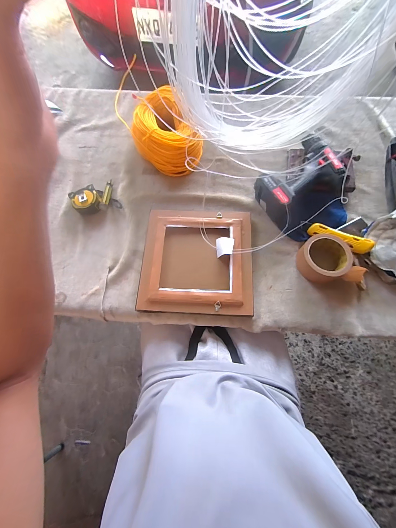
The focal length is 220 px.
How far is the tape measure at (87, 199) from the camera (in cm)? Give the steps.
Edge pixels: (68, 195), (101, 195)
Real span across the line of sight ~ 8.6 cm
Span in the image = 101 - 68 = 33 px
Distance = focal length * real span / span in the image = 220 * 8.6 / 33 = 57.3 cm
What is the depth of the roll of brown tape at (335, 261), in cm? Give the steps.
Edge pixels: (296, 269), (365, 269)
Real span across the line of sight ~ 15.0 cm
Span in the image = 365 - 296 = 69 px
Distance = focal length * real span / span in the image = 220 * 15.0 / 69 = 47.8 cm
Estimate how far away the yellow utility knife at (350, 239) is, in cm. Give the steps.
Edge pixels: (307, 229), (372, 249)
Real span across the line of sight ~ 15.3 cm
Span in the image = sqrt((372 - 307)**2 + (249 - 229)**2) = 68 px
Distance = focal length * real span / span in the image = 220 * 15.3 / 68 = 49.5 cm
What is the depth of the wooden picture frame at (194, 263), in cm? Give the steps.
Edge pixels: (141, 263), (252, 263)
Real span across the line of sight ~ 25.3 cm
Span in the image = 252 - 141 = 111 px
Distance = focal length * real span / span in the image = 220 * 25.3 / 111 = 50.1 cm
